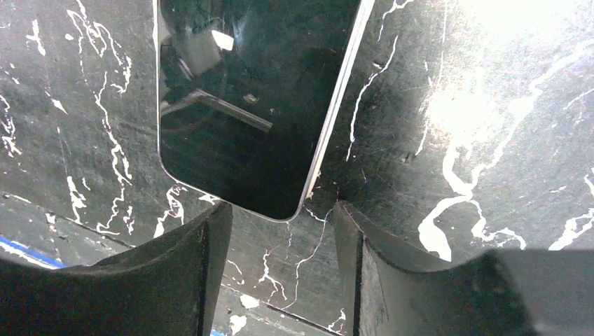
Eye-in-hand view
the phone located at (x=244, y=106) offset left or right of the jaws (cm; count right as positive): -1.2
the phone located at (x=244, y=106) ahead of fingertips along the approach axis (cm): 0.9
